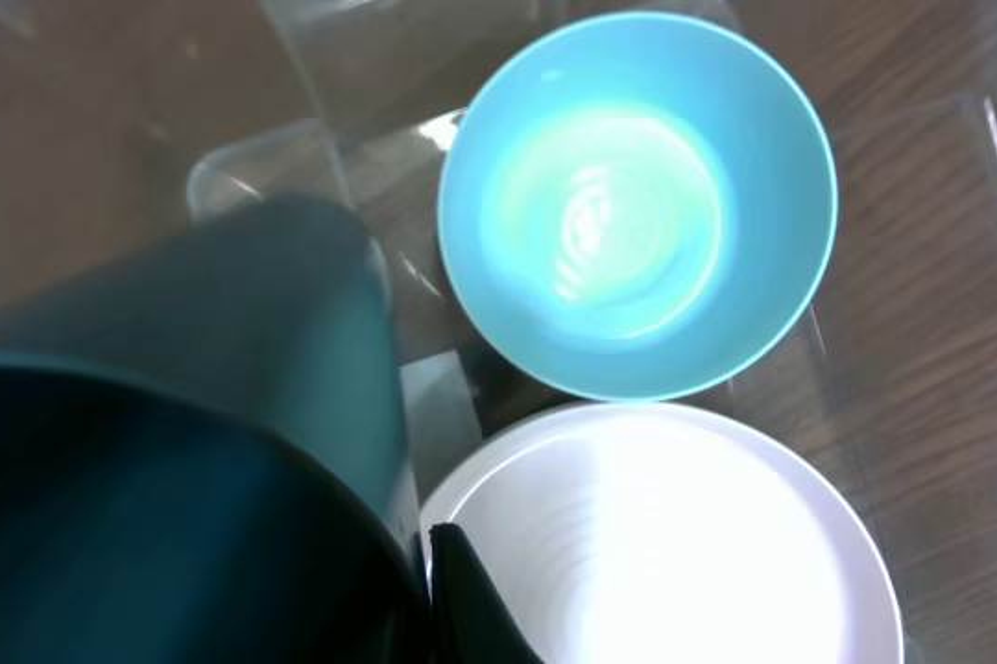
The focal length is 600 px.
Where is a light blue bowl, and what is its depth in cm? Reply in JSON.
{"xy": [637, 187], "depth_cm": 22.2}
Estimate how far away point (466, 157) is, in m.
0.201
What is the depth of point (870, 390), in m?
0.245
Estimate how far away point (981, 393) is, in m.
0.240
